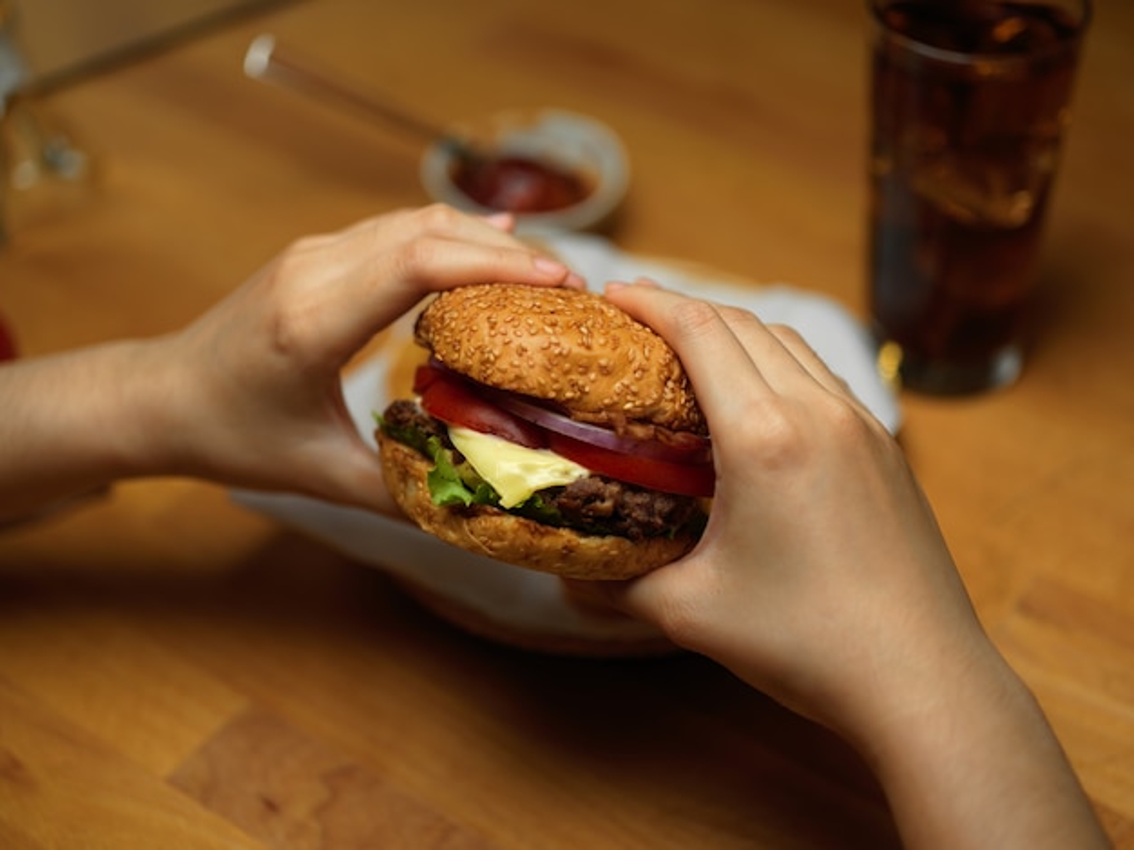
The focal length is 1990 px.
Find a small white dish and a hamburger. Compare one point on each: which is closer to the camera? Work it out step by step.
Small white dish: pixel (542, 147), depth: about 90.6 cm
Hamburger: pixel (547, 435), depth: about 57.6 cm
Depths: 57.6 < 90.6
Closer: hamburger
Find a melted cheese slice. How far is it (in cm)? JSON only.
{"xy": [513, 464], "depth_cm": 56.4}
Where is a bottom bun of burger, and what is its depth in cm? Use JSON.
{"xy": [520, 531], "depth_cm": 56.0}
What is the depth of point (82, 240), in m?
0.876
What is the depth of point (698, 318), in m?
0.563
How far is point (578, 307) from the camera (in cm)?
58.2
